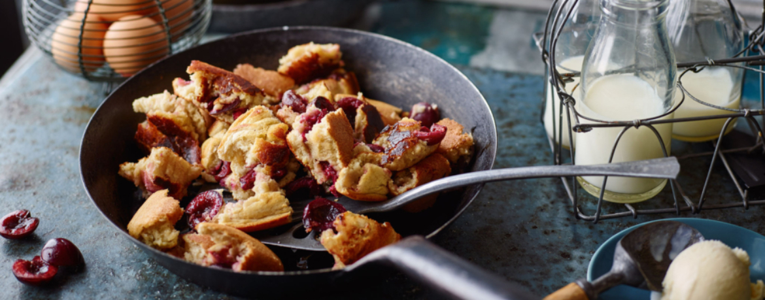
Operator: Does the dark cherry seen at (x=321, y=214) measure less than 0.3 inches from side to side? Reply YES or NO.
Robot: NO
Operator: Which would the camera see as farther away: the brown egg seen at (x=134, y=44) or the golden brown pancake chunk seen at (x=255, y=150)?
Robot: the brown egg
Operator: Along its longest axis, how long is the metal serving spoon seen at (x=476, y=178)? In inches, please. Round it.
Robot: approximately 9 inches
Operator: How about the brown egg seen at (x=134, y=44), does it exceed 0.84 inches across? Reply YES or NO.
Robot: YES
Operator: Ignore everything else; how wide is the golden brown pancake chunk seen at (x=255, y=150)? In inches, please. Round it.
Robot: approximately 2 inches
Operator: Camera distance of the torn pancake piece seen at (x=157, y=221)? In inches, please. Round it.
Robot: approximately 15 inches
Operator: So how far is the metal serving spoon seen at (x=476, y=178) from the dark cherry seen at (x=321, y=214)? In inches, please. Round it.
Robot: approximately 4 inches
